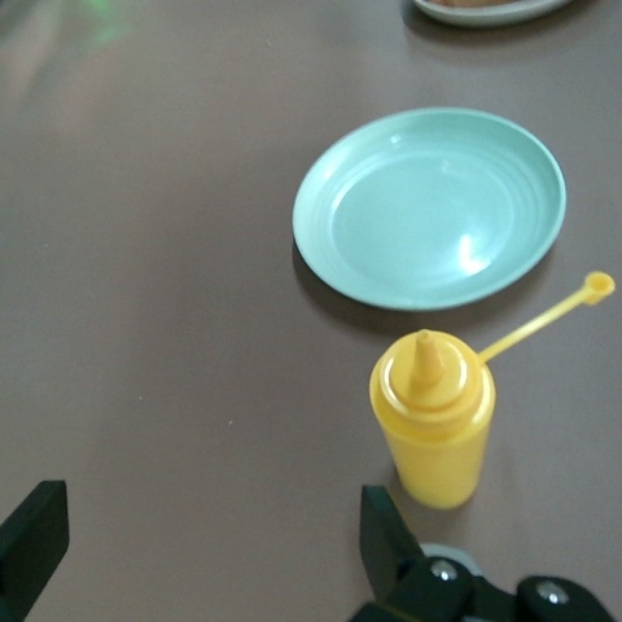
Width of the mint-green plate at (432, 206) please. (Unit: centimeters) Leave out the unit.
19.7
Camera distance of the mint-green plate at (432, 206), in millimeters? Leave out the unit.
399
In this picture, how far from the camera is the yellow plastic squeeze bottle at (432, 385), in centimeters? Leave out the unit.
18.2
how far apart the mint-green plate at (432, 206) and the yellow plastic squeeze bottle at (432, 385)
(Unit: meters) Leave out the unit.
0.256
